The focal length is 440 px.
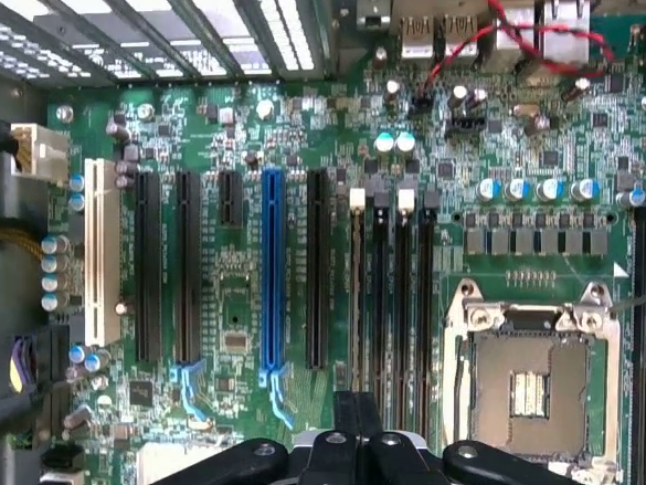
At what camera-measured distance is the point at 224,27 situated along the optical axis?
0.507 feet

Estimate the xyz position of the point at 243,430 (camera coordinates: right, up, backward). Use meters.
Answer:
(-0.038, -0.091, -0.208)

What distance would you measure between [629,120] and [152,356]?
241 mm

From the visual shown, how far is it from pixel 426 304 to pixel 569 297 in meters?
0.06

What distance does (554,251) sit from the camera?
0.619 ft

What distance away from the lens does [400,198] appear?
181mm

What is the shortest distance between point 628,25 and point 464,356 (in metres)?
0.16

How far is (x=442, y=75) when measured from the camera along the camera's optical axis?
19.7 cm

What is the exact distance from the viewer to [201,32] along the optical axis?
0.16 meters

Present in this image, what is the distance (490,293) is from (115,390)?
187 millimetres

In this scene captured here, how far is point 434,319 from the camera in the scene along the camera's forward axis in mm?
199

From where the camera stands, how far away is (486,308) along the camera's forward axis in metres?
0.19

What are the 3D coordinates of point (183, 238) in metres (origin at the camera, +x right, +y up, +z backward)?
(-0.065, 0.002, -0.202)

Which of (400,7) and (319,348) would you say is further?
(319,348)

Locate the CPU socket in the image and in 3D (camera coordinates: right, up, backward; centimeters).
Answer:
(530,381), at (9.4, -6.3, -19.5)

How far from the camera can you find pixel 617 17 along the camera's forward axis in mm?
178
